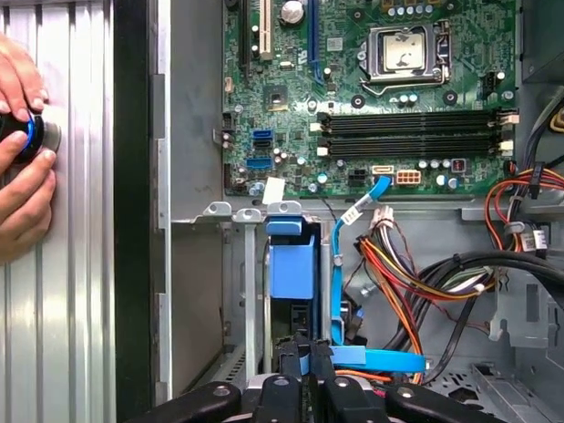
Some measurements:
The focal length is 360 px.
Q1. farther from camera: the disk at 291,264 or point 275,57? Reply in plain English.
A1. From the camera's viewpoint, the farther of the disk at 291,264 and point 275,57 is point 275,57.

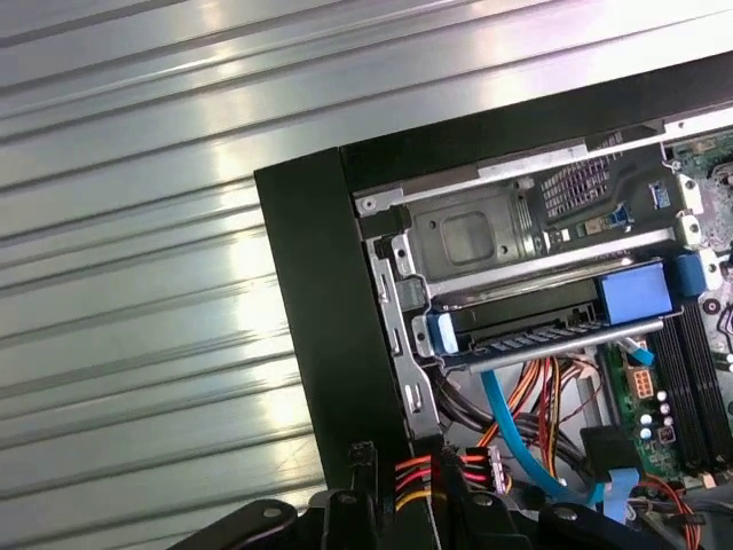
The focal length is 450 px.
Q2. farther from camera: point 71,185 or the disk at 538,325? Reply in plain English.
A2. From the camera's viewpoint, the farther of point 71,185 and the disk at 538,325 is point 71,185.

